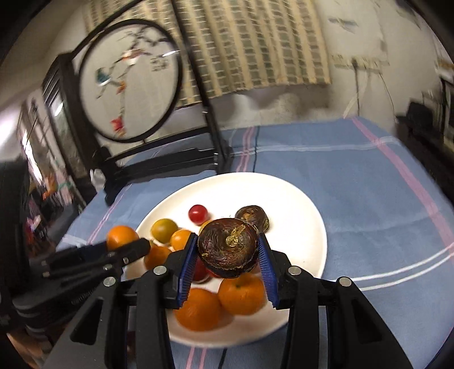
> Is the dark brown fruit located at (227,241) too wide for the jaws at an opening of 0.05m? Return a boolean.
False
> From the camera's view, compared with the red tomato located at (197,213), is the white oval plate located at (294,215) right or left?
right
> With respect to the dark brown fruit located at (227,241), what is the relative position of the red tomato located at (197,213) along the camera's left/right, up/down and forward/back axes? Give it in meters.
left by 0.043 / up by 0.001 / forward by 0.141
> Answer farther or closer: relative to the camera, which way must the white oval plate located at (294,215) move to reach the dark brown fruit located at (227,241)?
closer
